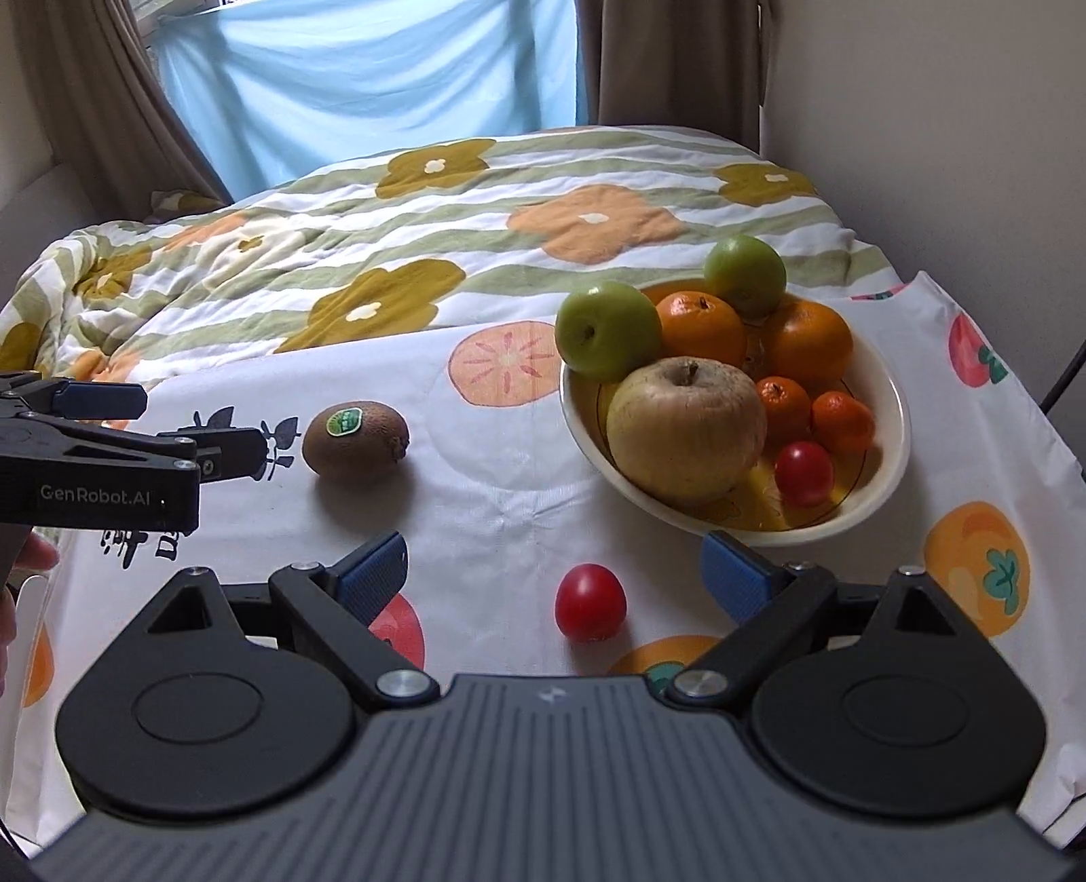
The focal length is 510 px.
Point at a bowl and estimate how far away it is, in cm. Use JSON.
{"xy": [752, 513], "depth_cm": 23.4}
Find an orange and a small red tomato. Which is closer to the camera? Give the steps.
Orange: at (842, 424), depth: about 23.1 cm
Small red tomato: at (590, 604), depth: about 19.5 cm
Depths: 19.5 < 23.1
Answer: small red tomato
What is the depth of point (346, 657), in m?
0.062
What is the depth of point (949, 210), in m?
0.643
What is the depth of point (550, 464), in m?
0.271
